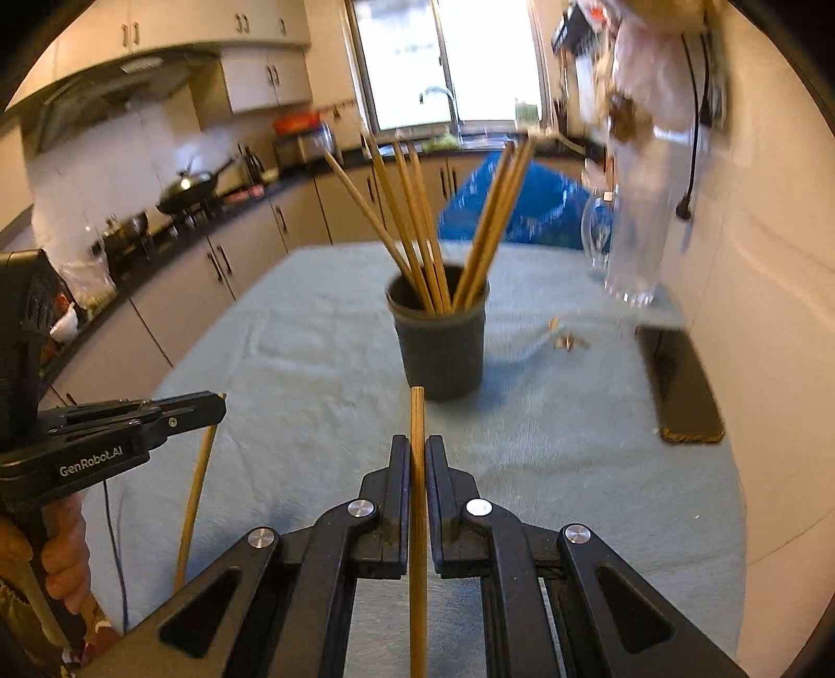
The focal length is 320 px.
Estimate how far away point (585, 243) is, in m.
0.39
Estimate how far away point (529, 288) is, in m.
0.41
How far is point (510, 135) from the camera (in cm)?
138.6
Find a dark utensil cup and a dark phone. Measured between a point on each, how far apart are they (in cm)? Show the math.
Dark utensil cup: at (441, 344), depth ≈ 24.4 cm
Dark phone: at (679, 386), depth ≈ 24.1 cm
Offset in the image plane ≈ 25.2 cm
Depth offset = 24.4 − 24.1 = 0.3 cm
Distance = √(offset in the image plane² + depth offset²) = √(25.2² + 0.3²) = 25.2 cm
